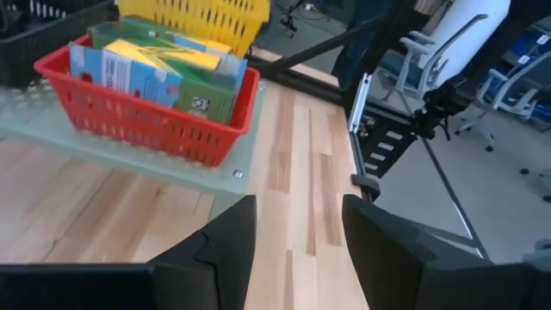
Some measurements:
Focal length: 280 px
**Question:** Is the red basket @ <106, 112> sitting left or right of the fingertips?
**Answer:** Left

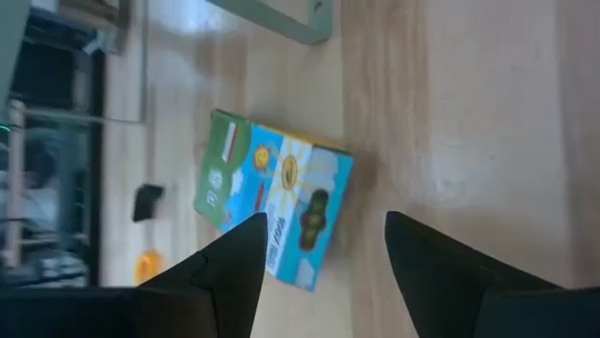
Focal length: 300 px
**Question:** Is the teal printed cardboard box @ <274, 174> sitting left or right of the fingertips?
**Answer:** Left

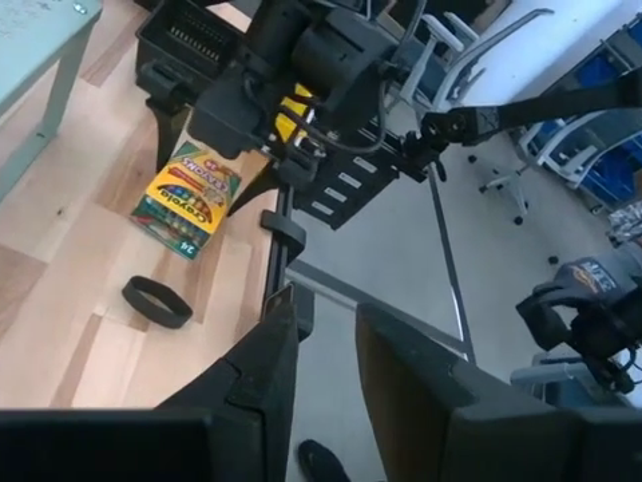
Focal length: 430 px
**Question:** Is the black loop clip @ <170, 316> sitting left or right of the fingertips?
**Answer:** Left

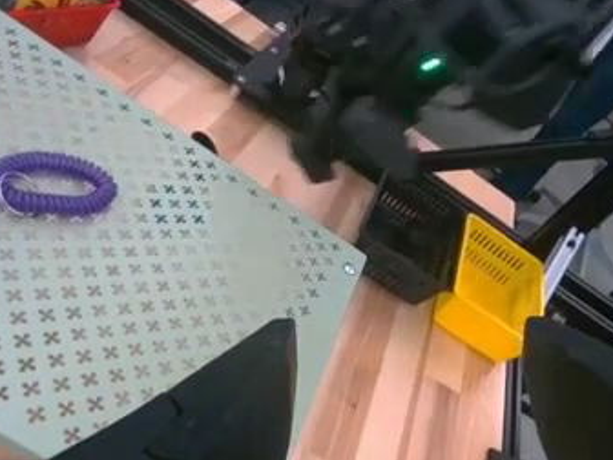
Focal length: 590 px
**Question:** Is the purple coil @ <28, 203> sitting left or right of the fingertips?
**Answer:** Left

